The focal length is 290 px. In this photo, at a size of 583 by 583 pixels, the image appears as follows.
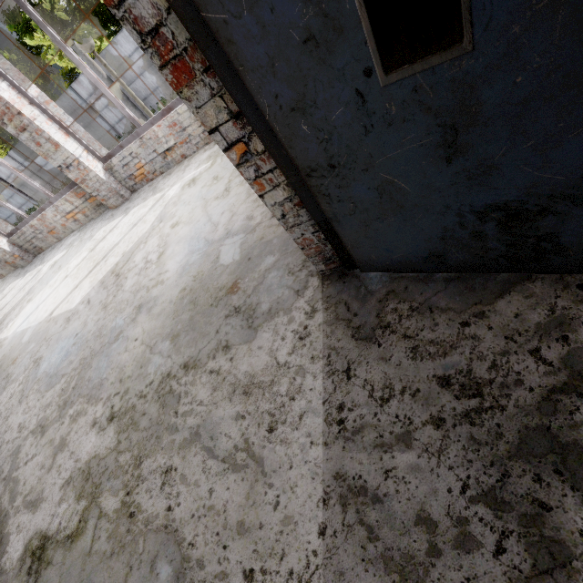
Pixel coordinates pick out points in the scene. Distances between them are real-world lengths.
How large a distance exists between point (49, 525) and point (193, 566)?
158cm

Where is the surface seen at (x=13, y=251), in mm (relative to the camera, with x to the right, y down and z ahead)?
(-7541, -1074, 7898)

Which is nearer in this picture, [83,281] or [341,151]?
[341,151]

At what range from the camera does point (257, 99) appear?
1.12m

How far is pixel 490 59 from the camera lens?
78 cm

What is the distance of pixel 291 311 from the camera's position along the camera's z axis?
210 centimetres

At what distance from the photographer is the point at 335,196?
4.67 feet

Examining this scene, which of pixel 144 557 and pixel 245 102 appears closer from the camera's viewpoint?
pixel 245 102

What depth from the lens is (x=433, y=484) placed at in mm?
1194

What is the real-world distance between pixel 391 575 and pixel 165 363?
211cm

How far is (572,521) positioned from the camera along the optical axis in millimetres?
961

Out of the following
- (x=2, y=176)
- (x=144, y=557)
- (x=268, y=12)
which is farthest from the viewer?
(x=2, y=176)

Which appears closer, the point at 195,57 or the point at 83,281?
the point at 195,57

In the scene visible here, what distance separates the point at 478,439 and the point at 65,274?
6.97 meters

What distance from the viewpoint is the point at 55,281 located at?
5863 mm

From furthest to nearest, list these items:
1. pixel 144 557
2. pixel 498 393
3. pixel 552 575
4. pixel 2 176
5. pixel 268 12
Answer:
pixel 2 176, pixel 144 557, pixel 498 393, pixel 552 575, pixel 268 12

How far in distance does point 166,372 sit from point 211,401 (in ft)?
2.21

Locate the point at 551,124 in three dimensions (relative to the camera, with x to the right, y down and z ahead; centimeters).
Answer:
(77, -49, 86)

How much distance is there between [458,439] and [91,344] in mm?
3848

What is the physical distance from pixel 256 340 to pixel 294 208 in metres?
1.00

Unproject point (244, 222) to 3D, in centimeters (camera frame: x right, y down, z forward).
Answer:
(-50, -74, 312)

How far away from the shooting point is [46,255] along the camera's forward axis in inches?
299

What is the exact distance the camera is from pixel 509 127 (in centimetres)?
90
